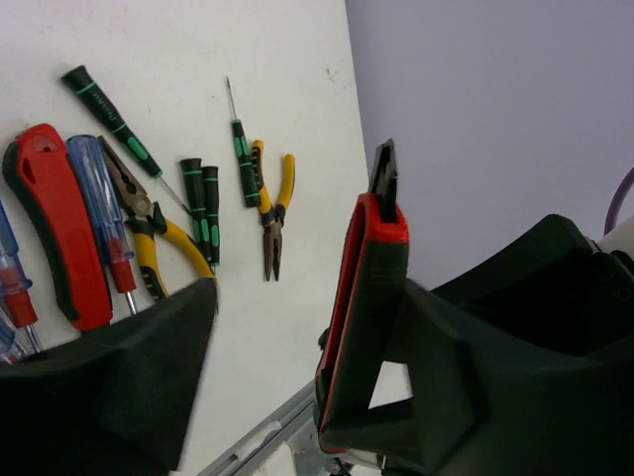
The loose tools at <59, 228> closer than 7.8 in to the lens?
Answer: no
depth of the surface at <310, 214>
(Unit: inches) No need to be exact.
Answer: roughly 21 in
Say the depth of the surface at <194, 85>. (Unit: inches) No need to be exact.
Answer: roughly 15 in
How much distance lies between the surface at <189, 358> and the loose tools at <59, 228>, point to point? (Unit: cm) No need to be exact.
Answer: roughly 19 cm
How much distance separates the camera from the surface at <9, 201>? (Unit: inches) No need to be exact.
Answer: roughly 10 in
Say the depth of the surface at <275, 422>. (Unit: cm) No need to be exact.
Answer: roughly 45 cm
